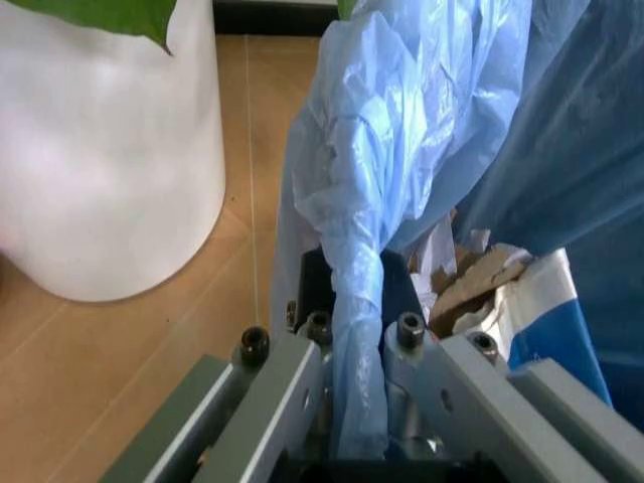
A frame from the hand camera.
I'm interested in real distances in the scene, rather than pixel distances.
measured distance the spot at column 198, row 34 to the spot at column 481, row 63:
0.32 m
the spot at column 282, row 52 vs the spot at column 481, row 63 depth delta:
0.65 m
the spot at column 481, row 256 depth:
0.20 m
further back: the spot at column 57, row 72 or the spot at column 162, row 297:
the spot at column 162, row 297
the spot at column 198, row 34 camera distance:
0.36 m
Euclidean the spot at column 481, row 256–the spot at column 380, row 77:
0.13 m
the spot at column 380, row 77 depth estimate:
0.10 m
